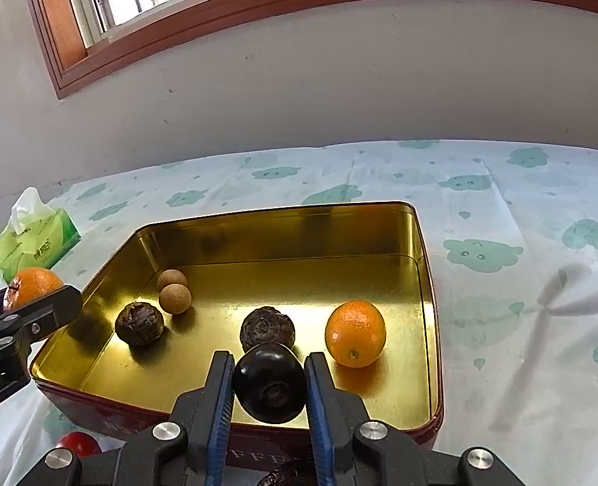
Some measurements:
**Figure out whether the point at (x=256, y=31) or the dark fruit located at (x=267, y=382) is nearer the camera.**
the dark fruit located at (x=267, y=382)

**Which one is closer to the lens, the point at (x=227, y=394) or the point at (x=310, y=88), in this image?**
the point at (x=227, y=394)

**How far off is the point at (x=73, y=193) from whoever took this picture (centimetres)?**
approximately 65.7 centimeters

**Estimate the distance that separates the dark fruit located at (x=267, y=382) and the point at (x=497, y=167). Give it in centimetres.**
approximately 40.2 centimeters

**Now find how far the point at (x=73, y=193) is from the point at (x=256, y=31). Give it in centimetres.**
approximately 50.0 centimeters

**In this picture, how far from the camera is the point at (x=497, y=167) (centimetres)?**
approximately 38.5 centimeters

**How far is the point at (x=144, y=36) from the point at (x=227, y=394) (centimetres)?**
approximately 75.7 centimeters

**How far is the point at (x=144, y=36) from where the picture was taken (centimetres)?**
approximately 60.6 centimeters

